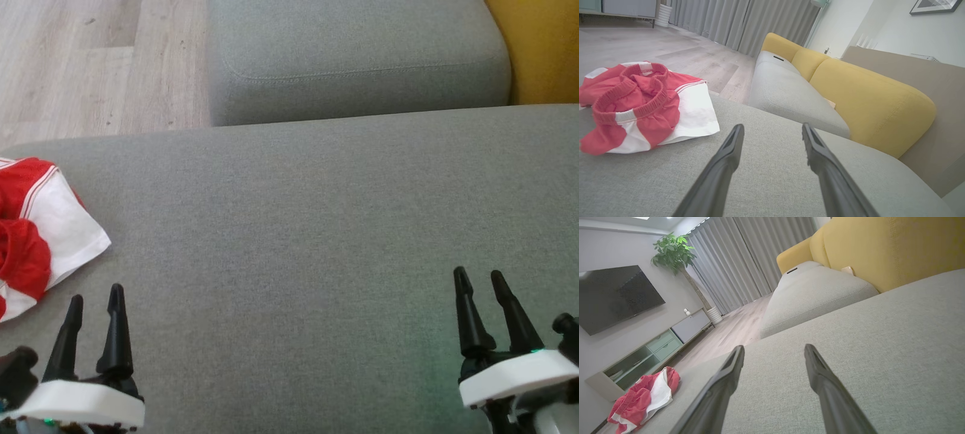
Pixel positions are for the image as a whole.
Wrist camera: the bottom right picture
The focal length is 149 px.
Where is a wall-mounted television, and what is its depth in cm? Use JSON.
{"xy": [615, 295], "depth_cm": 194.2}
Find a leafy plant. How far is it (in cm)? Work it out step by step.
Position in the image: (674, 250)
Edge pixels: (653, 264), (688, 244)
Span in pixels = sqrt((688 - 653)**2 + (264 - 244)**2) = 40 px
Physical span ~ 77.9 cm
Depth = focal length * physical span / span in pixels = 149 * 77.9 / 40 = 290.2 cm
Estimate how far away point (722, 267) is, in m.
3.723
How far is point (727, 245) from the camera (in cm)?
346.8
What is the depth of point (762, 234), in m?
3.287
